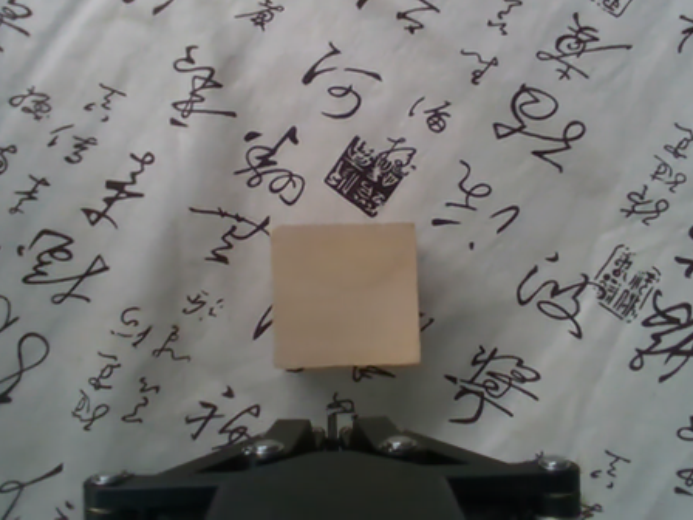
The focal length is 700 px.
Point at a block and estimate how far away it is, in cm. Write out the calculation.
Position in the image: (345, 316)
Endpoints: (274, 297), (417, 294)
Apparent span = √((417 - 274)² + (297 - 294)²) = 143 px
Real span ≈ 5.9 cm
Depth = focal length × real span / apparent span = 700 × 5.9 / 143 = 28.9 cm
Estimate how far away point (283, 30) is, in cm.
34.5
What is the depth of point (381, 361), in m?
0.286
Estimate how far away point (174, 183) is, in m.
0.338
